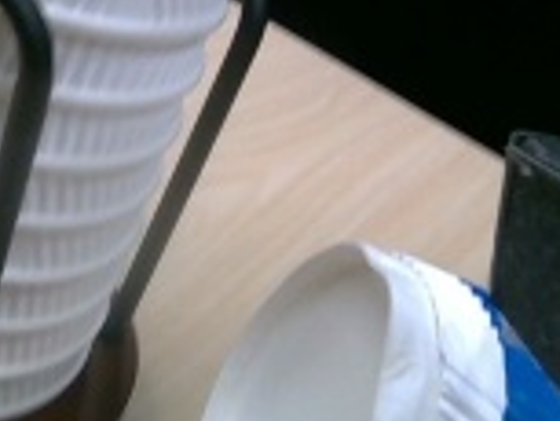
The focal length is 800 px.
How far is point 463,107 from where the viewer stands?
121.5 cm

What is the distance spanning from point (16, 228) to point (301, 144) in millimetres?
276

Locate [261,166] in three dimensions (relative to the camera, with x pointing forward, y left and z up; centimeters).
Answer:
(38.3, 1.0, 2.1)

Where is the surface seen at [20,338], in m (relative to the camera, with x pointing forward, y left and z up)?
(0.176, 0.059, -0.029)

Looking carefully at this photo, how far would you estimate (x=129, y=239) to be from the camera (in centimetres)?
19.2

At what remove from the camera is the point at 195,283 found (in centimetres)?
28.9

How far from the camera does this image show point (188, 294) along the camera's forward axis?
28.2 cm

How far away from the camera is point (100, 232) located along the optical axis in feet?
0.566

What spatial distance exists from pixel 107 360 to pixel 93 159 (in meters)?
0.088

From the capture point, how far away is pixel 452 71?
120.4 cm

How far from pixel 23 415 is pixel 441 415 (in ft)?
0.406

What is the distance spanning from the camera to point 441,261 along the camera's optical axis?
1.244ft

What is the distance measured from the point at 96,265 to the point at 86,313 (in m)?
0.017

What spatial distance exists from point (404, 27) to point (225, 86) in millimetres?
1070

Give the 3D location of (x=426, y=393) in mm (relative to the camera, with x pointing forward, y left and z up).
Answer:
(108, -18, -23)

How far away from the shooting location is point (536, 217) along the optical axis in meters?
0.094

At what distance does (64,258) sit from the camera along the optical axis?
6.63 inches

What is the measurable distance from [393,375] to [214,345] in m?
0.163
